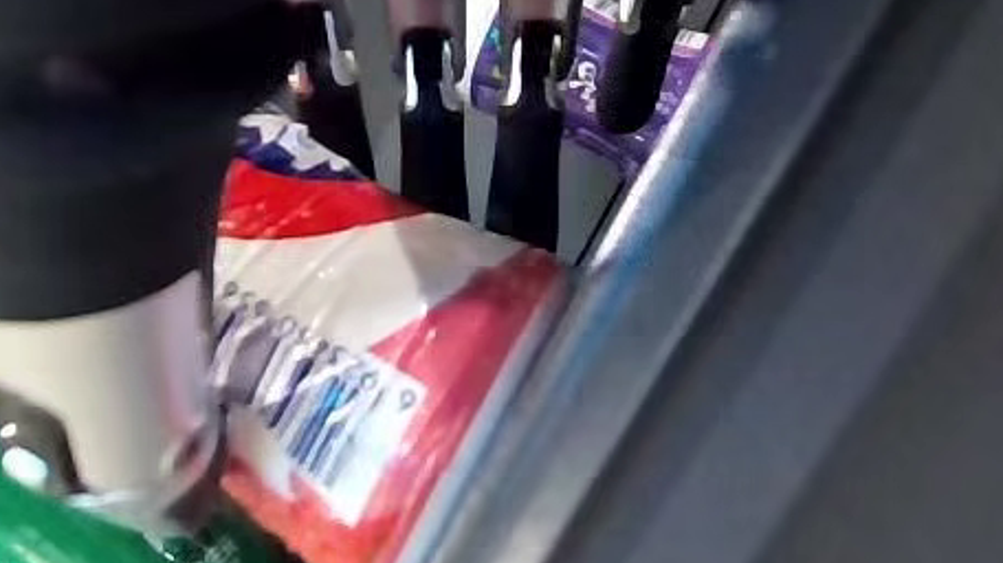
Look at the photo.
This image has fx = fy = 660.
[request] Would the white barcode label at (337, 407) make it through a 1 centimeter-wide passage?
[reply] nope
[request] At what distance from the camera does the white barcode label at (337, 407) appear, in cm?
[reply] It's 9.4 centimeters away.
